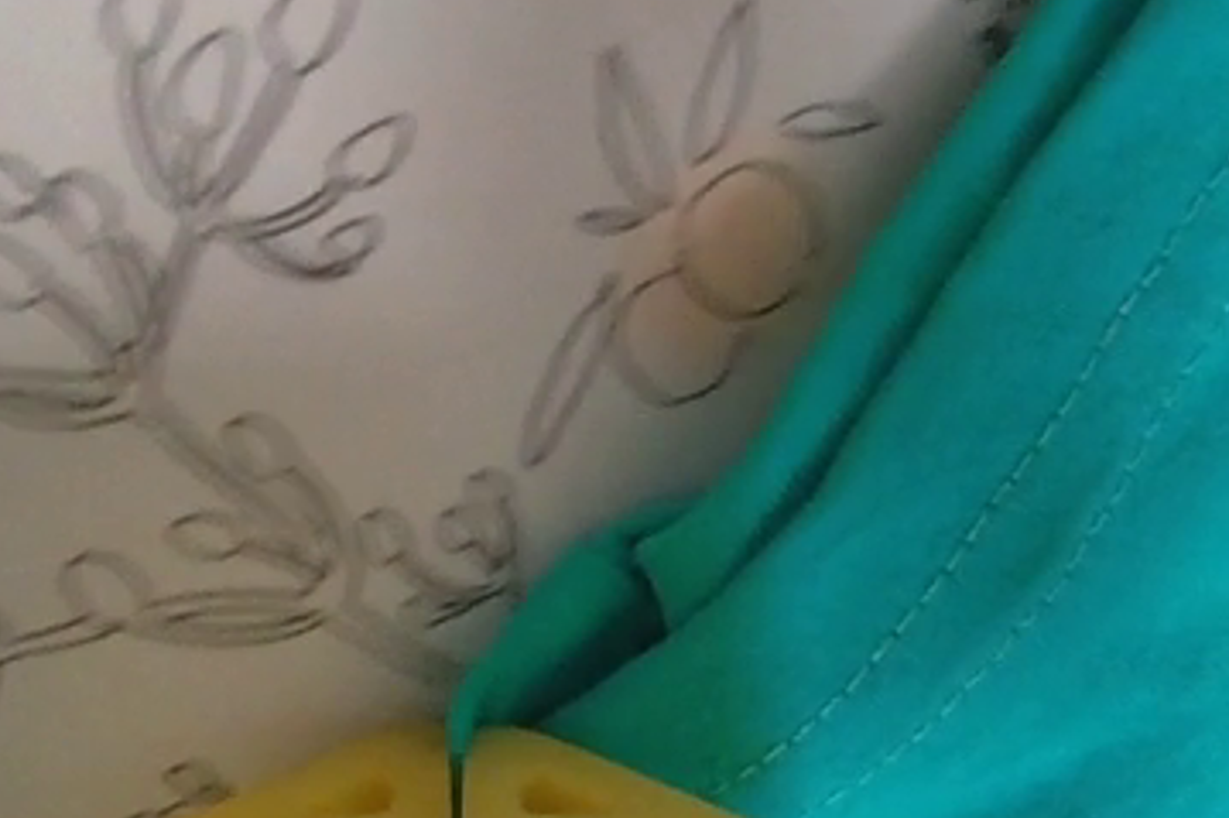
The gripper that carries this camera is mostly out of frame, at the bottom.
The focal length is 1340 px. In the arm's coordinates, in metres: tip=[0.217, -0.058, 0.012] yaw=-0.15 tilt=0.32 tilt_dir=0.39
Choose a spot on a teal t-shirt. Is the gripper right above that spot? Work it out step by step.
Teal t-shirt: at (1172, 508)
Spot straight below the gripper: (452, 785)
Gap right in the image ≈ 0.055 m
Gap up in the image ≈ 0.015 m
Image right, in the arm's axes = (cos(yaw), sin(yaw)) = (cos(-0.15), sin(-0.15)) = (0.989, -0.149)
Image up, in the arm's axes = (-sin(yaw), cos(yaw)) = (0.149, 0.989)
Move = gap right · image right + gap up · image up = 0.055 · (0.989, -0.149) + 0.015 · (0.149, 0.989) = (0.057, 0.007) m
New position = tip + move = (0.217, -0.058) + (0.057, 0.007) = (0.274, -0.051) m
Length of the move = √(0.057² + 0.007²) = 0.057 m
Lined up (within 0.02 m)? 0.057 ≥ 0.02, so no
